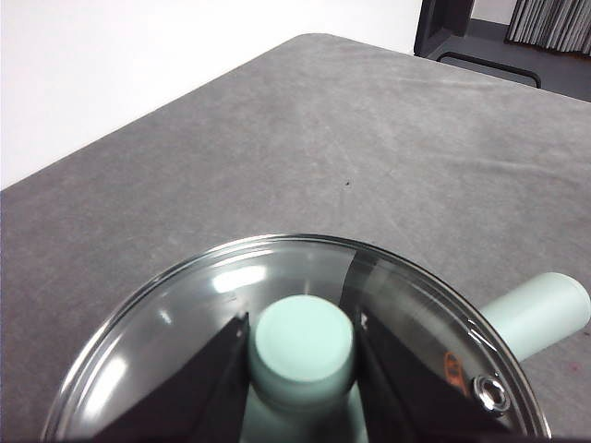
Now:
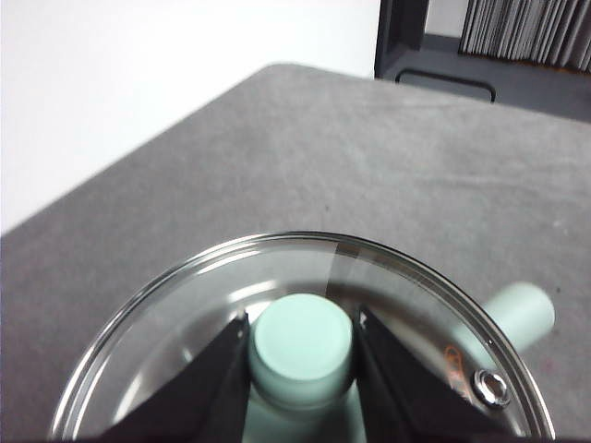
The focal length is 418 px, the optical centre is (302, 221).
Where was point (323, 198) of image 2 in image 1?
[345, 173]
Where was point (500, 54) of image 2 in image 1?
[550, 45]
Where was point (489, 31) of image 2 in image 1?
[540, 21]
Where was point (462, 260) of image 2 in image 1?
[488, 249]
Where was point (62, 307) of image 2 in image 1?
[65, 260]
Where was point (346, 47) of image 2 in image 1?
[386, 23]
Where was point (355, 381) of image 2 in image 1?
moved
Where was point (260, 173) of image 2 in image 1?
[281, 143]
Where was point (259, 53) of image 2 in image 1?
[293, 21]
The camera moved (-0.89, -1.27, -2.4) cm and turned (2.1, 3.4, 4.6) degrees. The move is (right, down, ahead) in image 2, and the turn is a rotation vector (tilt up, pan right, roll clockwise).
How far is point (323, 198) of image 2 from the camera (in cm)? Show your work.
Match in image 1: (345, 173)
Lens distortion: small
Without the rotation = (345, 173) rotated by (-2.1, -3.4, -4.6) degrees = (317, 186)
Disparity in y = 186 - 198 = -12 px
Pixels from centre = 186 - 221 = -35 px
Depth = (focal length * move down - pixels from centre * move ahead) / disparity = (418 * (-1.27) - (-35) * (-2.4)) / (-12) = (-530.86 - 84) / (-12) = -614.86 / (-12) = 51.2 cm
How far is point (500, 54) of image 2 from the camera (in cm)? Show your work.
Match in image 1: (550, 45)
Lens distortion: small
Without the rotation = (550, 45) rotated by (-2.1, -3.4, -4.6) degrees = (501, 51)
Disparity in y = 51 - 54 = -3 px, too small to triangulate
Depth by eye ≈ 293.9 cm
